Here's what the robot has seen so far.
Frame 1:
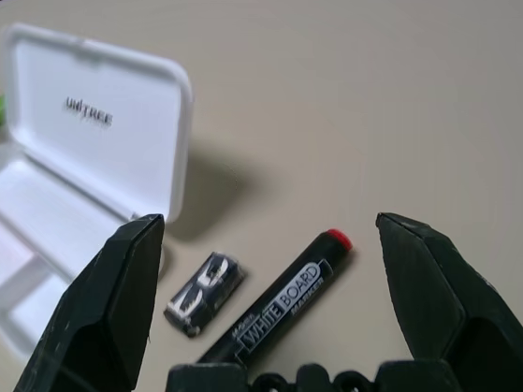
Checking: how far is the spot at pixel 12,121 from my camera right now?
30.1 cm, roughly.
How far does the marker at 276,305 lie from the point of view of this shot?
16.1 cm or so.
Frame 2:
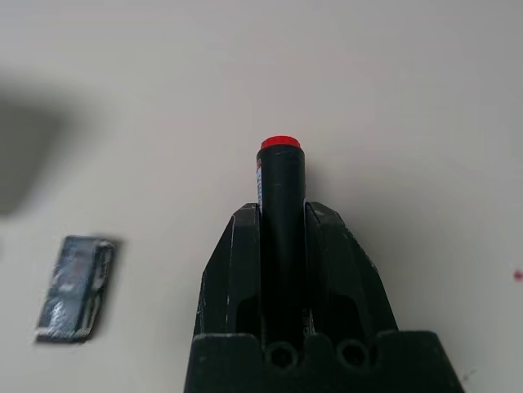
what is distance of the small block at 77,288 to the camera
The camera is 13.1 cm from the small block at 77,288.
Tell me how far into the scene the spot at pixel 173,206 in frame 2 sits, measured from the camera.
Around 15.8 cm.
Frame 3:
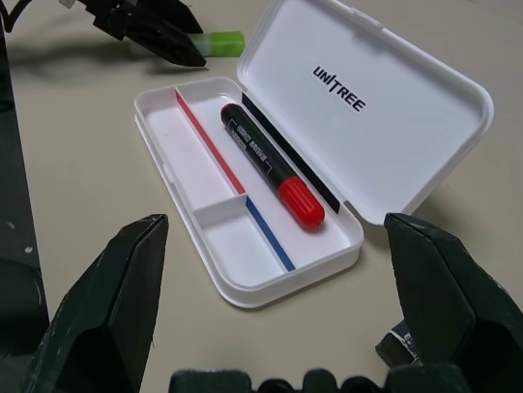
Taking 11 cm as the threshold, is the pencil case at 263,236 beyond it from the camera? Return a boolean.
true
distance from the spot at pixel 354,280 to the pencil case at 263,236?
Best guess: 5.6 cm.
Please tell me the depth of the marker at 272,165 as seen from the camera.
Roughly 24.7 cm from the viewpoint.
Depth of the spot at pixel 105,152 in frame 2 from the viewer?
Close to 16.7 cm.
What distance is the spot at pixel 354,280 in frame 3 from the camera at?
It's roughly 20.6 cm from the lens.
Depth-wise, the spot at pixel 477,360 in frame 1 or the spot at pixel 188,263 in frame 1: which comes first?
I'd say the spot at pixel 477,360 in frame 1.
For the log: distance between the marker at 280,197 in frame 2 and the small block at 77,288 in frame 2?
Just about 9.1 cm.
